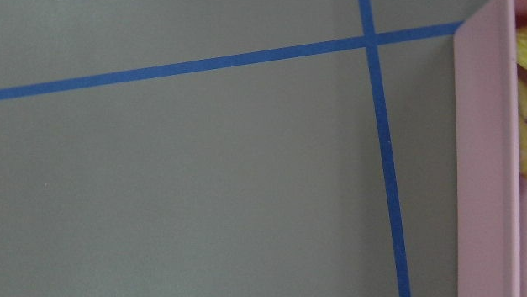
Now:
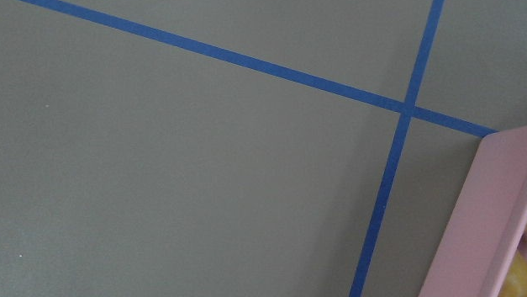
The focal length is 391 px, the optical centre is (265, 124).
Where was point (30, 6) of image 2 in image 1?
out of view
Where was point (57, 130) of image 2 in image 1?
[63, 205]
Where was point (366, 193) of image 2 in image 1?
[366, 135]
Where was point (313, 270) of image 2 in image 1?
[348, 227]
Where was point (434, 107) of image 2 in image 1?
[394, 26]
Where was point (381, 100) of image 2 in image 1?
[341, 43]
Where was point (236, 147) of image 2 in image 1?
[228, 148]
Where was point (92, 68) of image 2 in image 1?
[67, 136]
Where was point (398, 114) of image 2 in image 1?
[364, 49]
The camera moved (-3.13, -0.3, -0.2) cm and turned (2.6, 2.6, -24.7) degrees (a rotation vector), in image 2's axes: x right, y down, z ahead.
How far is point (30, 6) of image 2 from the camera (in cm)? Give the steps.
Match in image 1: out of view, so can't triangulate
Depth by eye ~ 34.9 cm
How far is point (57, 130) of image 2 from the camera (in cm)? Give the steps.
Match in image 1: (63, 205)
Lens distortion: small
Without the rotation = (63, 205) rotated by (-2.6, -2.6, 24.7) degrees = (19, 126)
Shift in x = 19 - 57 = -38 px
Pixels from centre = 19 - 265 = -246 px
Depth = (focal length * move right - pixels from centre * move ahead) / shift = (391 * (-3.13) - (-246) * (-0.2)) / (-38) = (-1223.83 - 49.2) / (-38) = -1273.03 / (-38) = 33.5 cm
